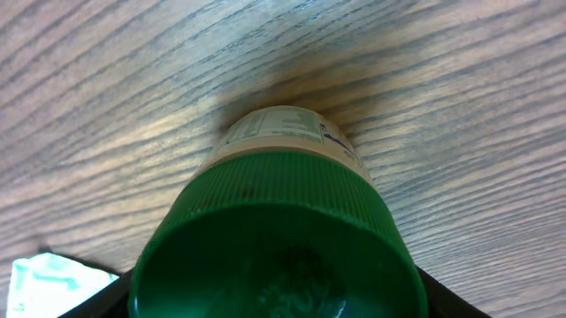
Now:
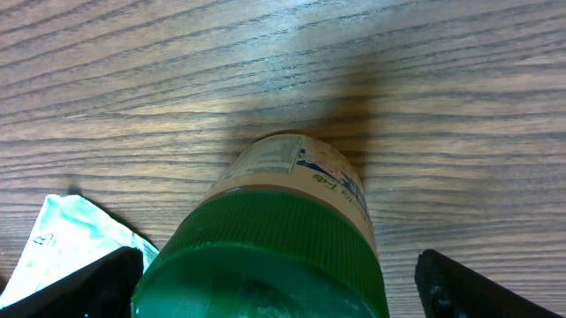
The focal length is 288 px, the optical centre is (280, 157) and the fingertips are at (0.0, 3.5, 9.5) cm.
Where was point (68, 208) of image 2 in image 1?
[40, 268]
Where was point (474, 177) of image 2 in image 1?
[406, 132]
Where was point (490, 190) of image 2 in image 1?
[425, 140]
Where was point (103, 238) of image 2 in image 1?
[82, 288]
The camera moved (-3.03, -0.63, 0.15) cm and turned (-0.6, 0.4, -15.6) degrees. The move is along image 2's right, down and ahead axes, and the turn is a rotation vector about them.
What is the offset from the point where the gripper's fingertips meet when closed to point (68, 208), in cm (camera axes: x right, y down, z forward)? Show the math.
Match in image 1: (40, 268)
Lens distortion: small
Without the rotation = (40, 268) rotated by (0.6, -0.4, 15.6) degrees = (17, 196)
Shift in x = 17 - 68 = -51 px
Pixels from centre = 17 - 280 = -263 px
Depth = (focal length * move right - pixels from centre * move ahead) / shift = (288 * (-3.03) - (-263) * 0.15) / (-51) = (-872.64 - (-39.45)) / (-51) = -833.19 / (-51) = 16.3 cm
Right of the camera = (x - centre x) * depth / focal length = (68 - 280) * 16.3 / 288 = -12.0 cm
Down from the camera = (y - centre y) * depth / focal length = (208 - 157) * 16.3 / 288 = 2.9 cm
Offset = (right, down, depth) - fingertips = (-12.0, 2.9, 16.3) - (0.0, 3.5, 9.5) = (-12.0, -0.6, 6.8) cm
Between the fingers? no
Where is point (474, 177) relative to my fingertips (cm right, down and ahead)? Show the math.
Match in image 1: (406, 132)
Lens distortion: small
Without the rotation = (406, 132) rotated by (0.6, -0.4, 15.6) degrees = (406, 164)
Shift in x = 406 - 474 = -68 px
Pixels from centre = 406 - 280 = 126 px
Depth = (focal length * move right - pixels from centre * move ahead) / shift = (288 * (-3.03) - 126 * 0.15) / (-68) = (-872.64 - 18.9) / (-68) = -891.54 / (-68) = 13.1 cm
Right of the camera = (x - centre x) * depth / focal length = (474 - 280) * 13.1 / 288 = 8.8 cm
Down from the camera = (y - centre y) * depth / focal length = (177 - 157) * 13.1 / 288 = 0.9 cm
Offset = (right, down, depth) - fingertips = (8.8, 0.9, 13.1) - (0.0, 3.5, 9.5) = (8.8, -2.6, 3.6) cm
Between the fingers? no
